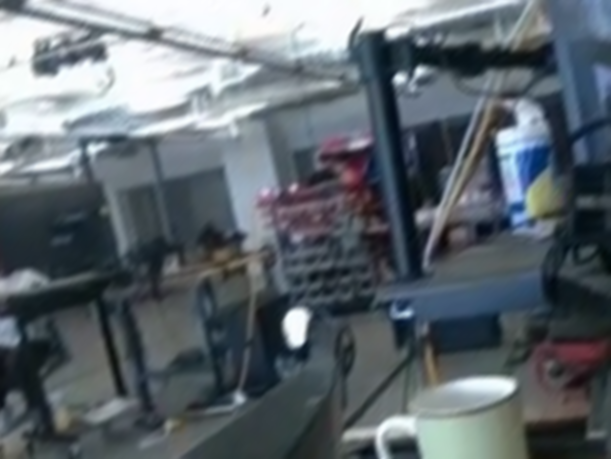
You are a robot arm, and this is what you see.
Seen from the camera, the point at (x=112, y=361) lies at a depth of 411 centimeters.
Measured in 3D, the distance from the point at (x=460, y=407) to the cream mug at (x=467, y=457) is 7 centimeters.
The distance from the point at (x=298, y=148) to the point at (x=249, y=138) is 28 centimeters.
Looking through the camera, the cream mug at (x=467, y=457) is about 53 centimeters away.
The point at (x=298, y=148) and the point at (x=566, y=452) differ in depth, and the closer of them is the point at (x=566, y=452).
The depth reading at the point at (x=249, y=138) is 455 centimeters.
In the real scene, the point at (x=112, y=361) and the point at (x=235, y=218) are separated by 105 centimeters, point to point.
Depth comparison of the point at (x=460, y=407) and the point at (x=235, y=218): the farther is the point at (x=235, y=218).
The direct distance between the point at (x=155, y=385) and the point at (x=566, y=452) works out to 355 centimeters.
